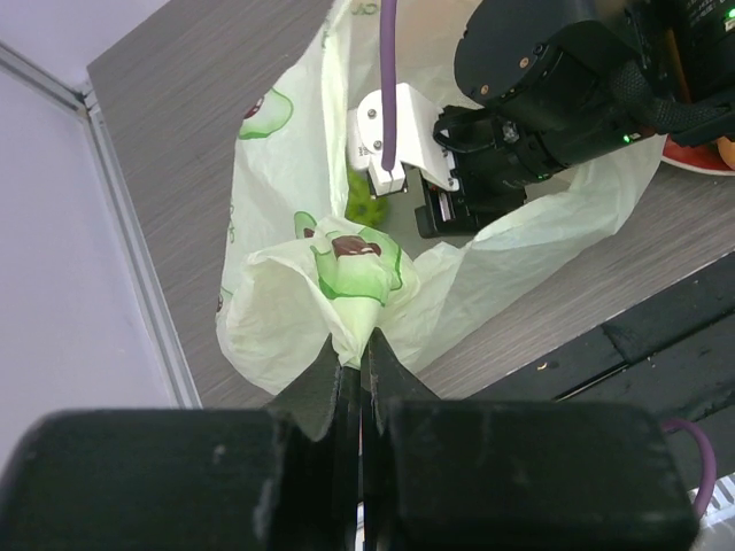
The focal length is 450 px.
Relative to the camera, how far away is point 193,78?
24.41 inches

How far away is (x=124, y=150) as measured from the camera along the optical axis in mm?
631

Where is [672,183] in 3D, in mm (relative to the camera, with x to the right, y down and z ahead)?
(277, -86, 406)

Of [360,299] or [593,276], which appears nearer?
[360,299]

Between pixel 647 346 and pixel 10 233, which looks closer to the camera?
pixel 647 346

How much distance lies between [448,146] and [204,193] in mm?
386

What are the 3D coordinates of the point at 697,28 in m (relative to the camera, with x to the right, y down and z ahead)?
(0.148, -0.112, 0.201)

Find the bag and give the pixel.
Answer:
(345, 281)

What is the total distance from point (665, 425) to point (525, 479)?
419mm

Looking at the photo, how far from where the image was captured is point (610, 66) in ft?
0.650

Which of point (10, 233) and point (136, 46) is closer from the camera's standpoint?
point (10, 233)

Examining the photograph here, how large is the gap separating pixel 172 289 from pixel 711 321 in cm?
56.2

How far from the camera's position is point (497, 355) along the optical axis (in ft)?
1.378

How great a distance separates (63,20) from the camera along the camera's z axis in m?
0.636

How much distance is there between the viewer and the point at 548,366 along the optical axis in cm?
42.0

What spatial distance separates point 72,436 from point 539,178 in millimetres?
288

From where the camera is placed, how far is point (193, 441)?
0.108 ft

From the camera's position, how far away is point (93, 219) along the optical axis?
630 millimetres
